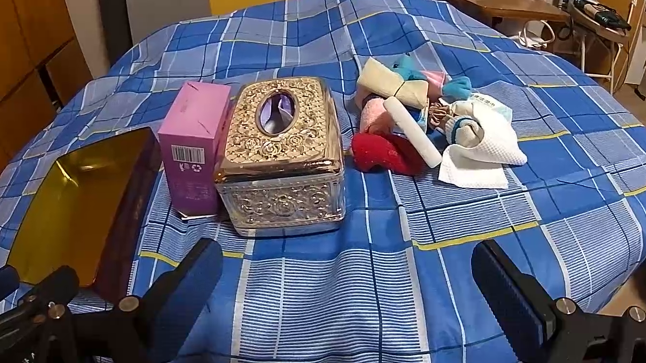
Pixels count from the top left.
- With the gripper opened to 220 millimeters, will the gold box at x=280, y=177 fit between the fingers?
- Yes
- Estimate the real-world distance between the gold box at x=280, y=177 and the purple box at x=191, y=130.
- 99 millimeters
